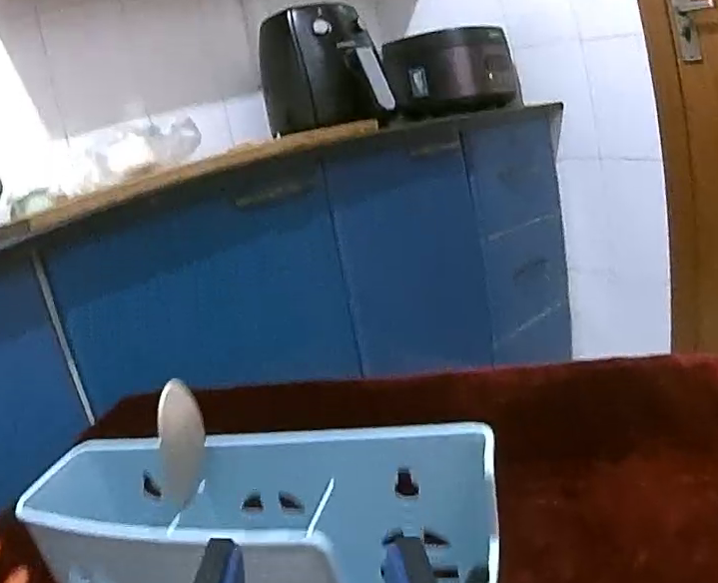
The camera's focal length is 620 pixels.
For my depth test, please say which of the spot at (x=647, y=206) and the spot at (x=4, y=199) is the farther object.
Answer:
The spot at (x=647, y=206)
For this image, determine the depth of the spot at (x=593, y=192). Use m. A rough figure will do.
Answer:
1.5 m
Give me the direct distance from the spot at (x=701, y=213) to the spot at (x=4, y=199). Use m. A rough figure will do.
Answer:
1.5 m
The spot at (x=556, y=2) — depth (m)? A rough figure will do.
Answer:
1.3 m
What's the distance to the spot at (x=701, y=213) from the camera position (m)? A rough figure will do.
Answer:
1.3 m
